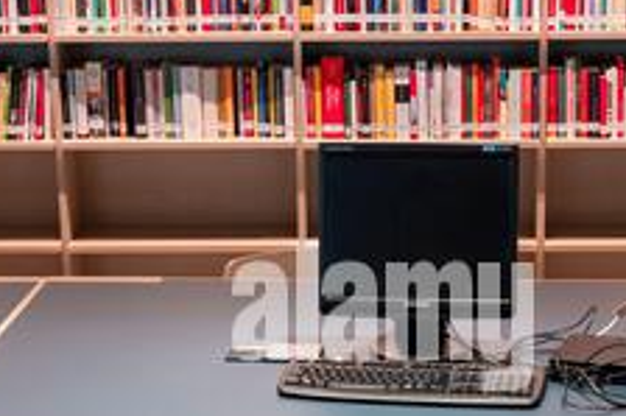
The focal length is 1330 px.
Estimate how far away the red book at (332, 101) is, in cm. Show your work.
Endpoints: (332, 56), (333, 136)
Real size ≈ 27.2 cm
Size in pixels = √((333 - 332)² + (136 - 56)²) = 80 px
Depth = focal length × real size / size in pixels = 1330 × 27.2 / 80 = 452.2 cm
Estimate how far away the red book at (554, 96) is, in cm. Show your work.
Endpoints: (553, 63), (553, 137)
Real size ≈ 24.8 cm
Size in pixels = 137 - 63 = 74 px
Depth = focal length × real size / size in pixels = 1330 × 24.8 / 74 = 445.7 cm
